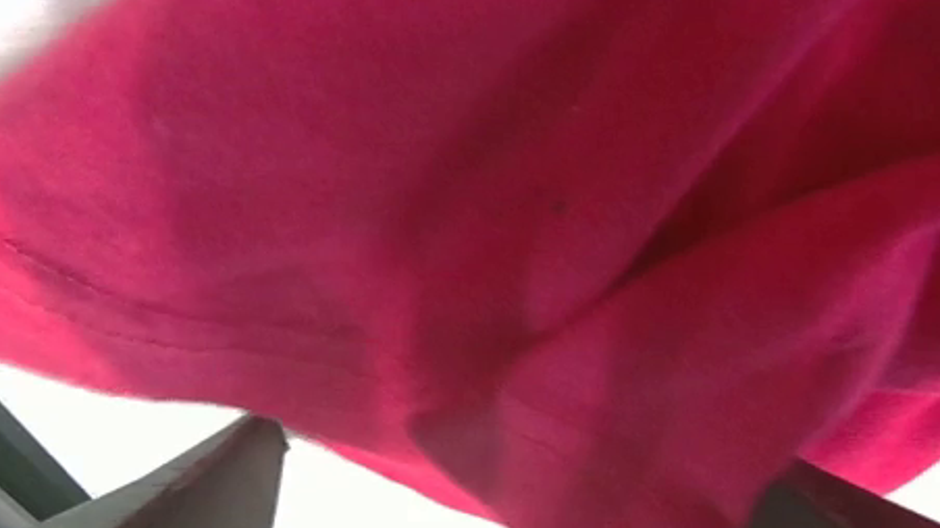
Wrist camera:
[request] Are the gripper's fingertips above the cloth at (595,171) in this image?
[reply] no
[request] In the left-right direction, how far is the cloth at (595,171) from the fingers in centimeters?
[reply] right by 1.3
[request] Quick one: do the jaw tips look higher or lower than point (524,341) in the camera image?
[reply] lower
